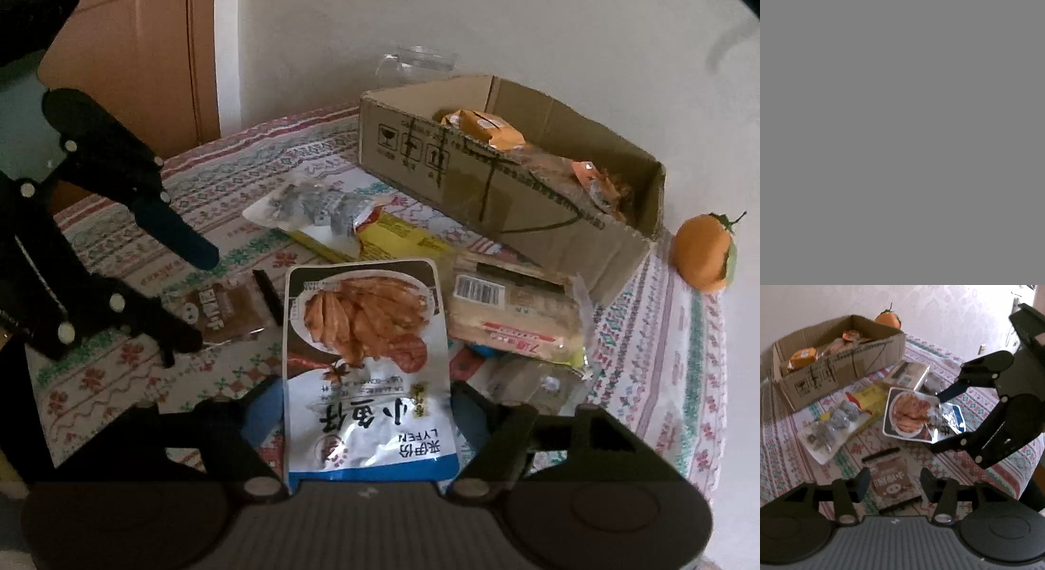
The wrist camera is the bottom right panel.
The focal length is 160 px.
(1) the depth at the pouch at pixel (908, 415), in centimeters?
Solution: About 21.1 centimeters from the camera.
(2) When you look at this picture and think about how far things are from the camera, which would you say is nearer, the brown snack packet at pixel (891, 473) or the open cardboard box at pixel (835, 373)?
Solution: The brown snack packet, by the look of it.
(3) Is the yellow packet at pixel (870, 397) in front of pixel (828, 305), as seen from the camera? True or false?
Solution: true
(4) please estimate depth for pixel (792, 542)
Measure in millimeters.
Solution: 35 millimeters, roughly.
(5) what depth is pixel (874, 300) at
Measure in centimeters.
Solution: Maybe 41.0 centimeters.
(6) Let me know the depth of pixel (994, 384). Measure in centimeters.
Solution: Maybe 16.1 centimeters.
